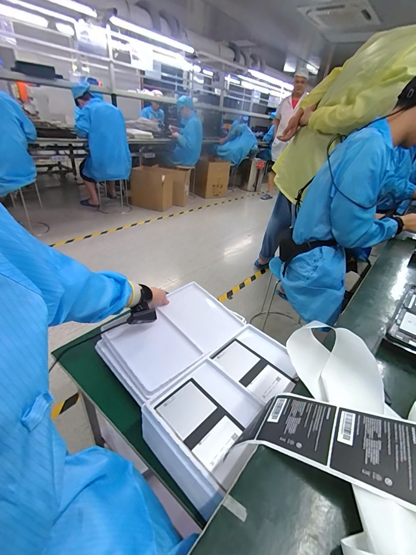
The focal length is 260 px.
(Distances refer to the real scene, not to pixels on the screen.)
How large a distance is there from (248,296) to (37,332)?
1.677 m

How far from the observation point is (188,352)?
0.629 metres

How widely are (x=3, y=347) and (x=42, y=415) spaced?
0.237 feet

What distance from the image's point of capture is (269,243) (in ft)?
6.162

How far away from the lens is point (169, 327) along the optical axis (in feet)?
2.267

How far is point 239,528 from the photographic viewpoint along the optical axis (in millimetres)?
234

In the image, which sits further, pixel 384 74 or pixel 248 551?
pixel 384 74

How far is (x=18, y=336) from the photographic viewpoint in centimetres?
20.3

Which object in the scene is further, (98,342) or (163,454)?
(98,342)

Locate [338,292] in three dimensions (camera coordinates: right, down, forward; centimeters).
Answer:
(50.4, 5.8, 98.8)

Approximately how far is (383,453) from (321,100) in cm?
167.3

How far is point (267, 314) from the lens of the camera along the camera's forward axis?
65.61 inches

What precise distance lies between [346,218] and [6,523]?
40.56 inches

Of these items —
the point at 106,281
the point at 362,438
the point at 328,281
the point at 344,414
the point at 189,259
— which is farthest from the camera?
the point at 189,259

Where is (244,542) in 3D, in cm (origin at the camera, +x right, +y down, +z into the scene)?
(3.3, 23.4, 22.7)

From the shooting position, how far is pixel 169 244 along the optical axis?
2.539 meters

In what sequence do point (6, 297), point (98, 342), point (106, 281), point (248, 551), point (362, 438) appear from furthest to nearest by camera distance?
point (98, 342) → point (106, 281) → point (362, 438) → point (248, 551) → point (6, 297)

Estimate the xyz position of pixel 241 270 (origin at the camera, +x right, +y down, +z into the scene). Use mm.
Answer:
(279, -58, 2153)

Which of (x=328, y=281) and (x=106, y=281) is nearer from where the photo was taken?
(x=106, y=281)

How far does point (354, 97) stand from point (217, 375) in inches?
51.24

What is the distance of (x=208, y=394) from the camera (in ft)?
1.593

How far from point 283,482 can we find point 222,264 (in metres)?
2.039

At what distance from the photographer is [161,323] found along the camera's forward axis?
69.6 cm
